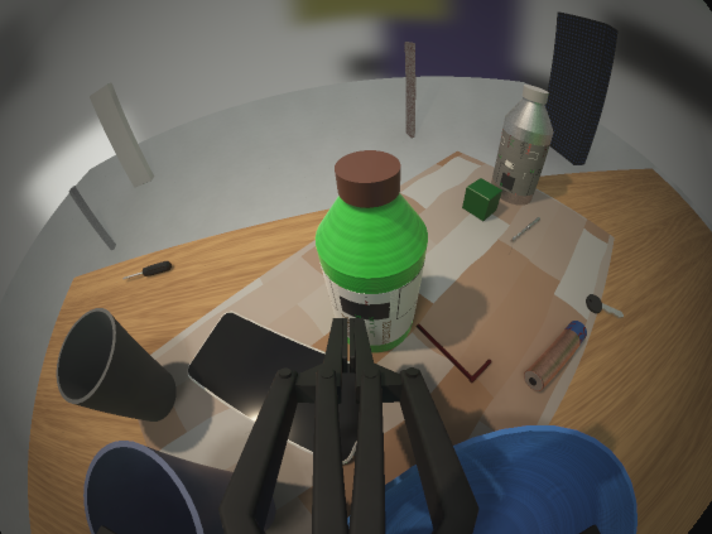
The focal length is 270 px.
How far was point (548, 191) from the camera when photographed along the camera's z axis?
0.321 m

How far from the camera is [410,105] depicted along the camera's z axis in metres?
1.917

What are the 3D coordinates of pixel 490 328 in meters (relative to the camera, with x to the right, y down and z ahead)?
(0.112, 0.052, 0.207)

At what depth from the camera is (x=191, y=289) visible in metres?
0.256

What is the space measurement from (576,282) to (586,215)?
14.1cm

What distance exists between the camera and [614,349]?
0.562 ft

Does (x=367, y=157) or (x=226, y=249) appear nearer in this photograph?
(x=367, y=157)

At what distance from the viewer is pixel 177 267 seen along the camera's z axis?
280 mm

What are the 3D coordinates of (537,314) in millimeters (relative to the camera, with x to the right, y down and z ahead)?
(163, 44, 208)

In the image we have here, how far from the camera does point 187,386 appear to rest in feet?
0.618

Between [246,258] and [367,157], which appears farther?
[246,258]

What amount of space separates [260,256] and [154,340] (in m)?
0.146

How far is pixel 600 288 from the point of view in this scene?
0.213 m

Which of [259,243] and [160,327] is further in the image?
[259,243]

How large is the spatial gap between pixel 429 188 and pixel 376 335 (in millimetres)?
225

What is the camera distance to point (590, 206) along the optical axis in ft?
0.972

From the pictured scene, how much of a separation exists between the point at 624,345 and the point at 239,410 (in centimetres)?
34.9
